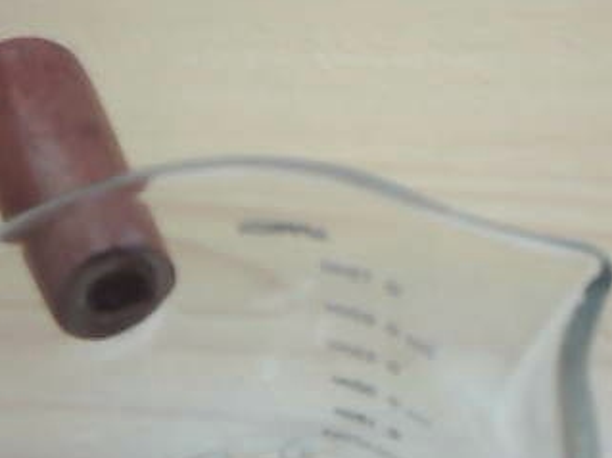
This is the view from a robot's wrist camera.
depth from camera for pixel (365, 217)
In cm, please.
19.4 centimeters
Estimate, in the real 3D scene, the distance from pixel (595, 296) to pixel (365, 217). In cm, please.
5.3 centimeters
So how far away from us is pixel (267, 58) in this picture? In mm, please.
243 millimeters
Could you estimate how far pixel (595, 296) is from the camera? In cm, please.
16.8 centimeters
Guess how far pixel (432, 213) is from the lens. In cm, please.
19.2 centimeters
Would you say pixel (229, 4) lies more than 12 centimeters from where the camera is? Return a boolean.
true
